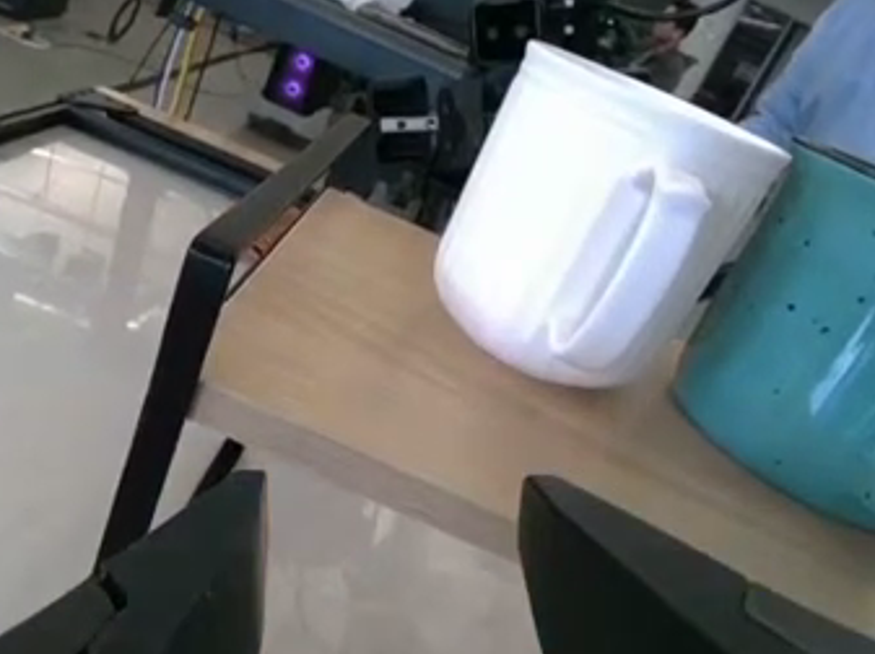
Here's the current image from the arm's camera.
Would someone who claims the handle seen at (653, 221) lies right of the image centre be mistaken?
=> no
Once the photo is flipped top to bottom, which side of the frame holds the handle seen at (653, 221), right or left?
=> right
